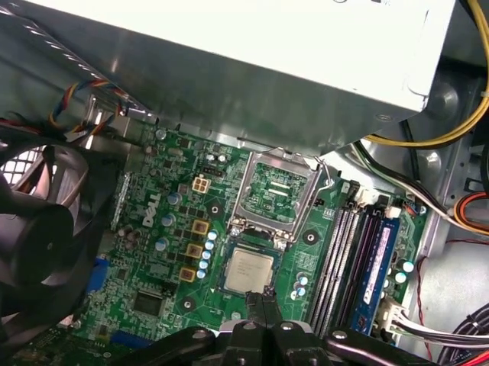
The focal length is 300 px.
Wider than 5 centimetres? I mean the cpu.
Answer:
no
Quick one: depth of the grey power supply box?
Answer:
8.7 centimetres
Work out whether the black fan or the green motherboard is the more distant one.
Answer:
the green motherboard
